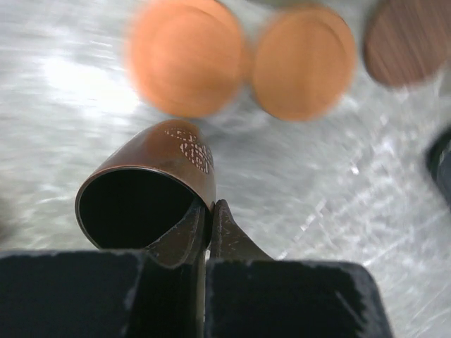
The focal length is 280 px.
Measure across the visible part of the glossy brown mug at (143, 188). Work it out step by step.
True size ≈ 7.9 cm
Edges: (79, 224), (210, 152)
Size in the image = √((210 − 79)² + (224 − 152)²) = 149 px
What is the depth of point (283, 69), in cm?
22.0
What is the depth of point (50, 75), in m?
0.20
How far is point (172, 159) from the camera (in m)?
0.13
